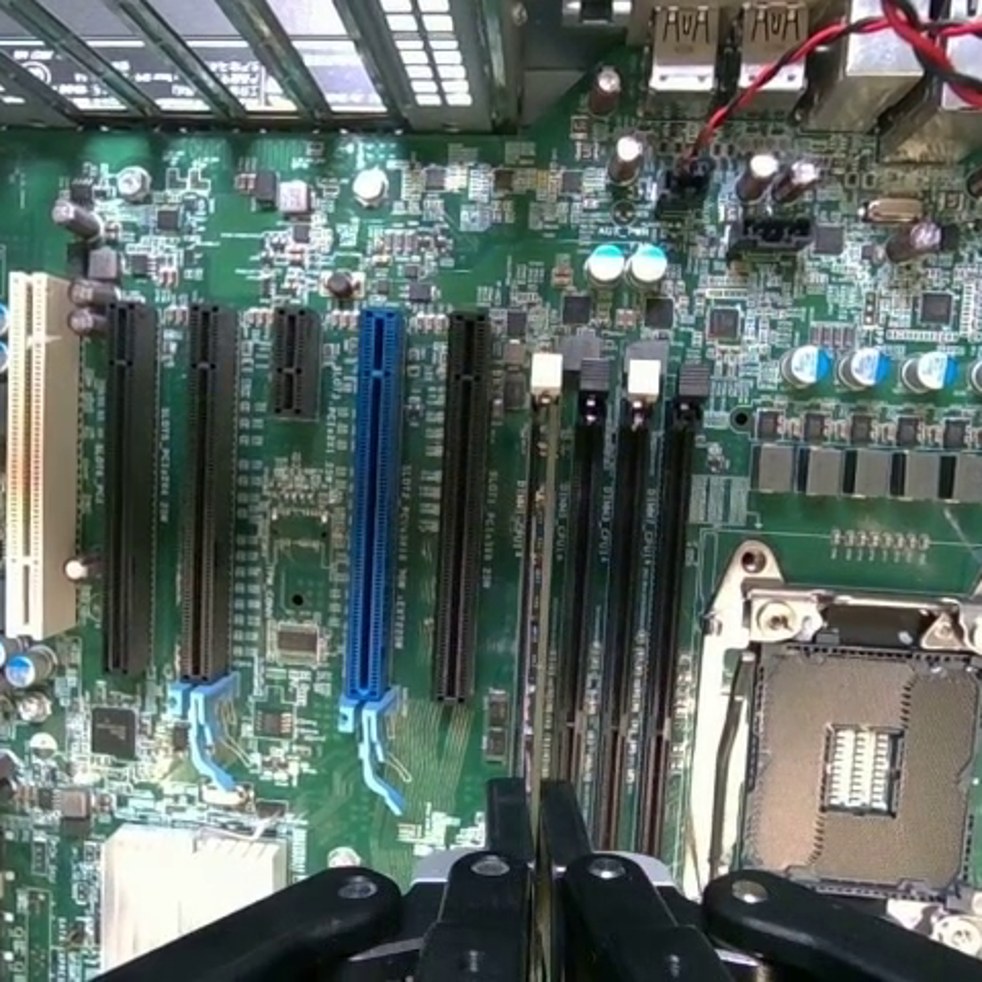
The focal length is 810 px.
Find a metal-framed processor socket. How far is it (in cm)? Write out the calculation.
Location: (868, 768)
Opposite edges: (857, 895), (879, 593)
Size in pixels = sqrt((879 - 857)**2 + (895 - 593)**2) = 303 px
Real size ~ 7.3 cm
Distance = focal length * real size / size in pixels = 810 * 7.3 / 303 = 19.5 cm
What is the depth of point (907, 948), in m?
0.082
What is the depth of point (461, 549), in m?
0.189
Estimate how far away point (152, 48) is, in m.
0.156
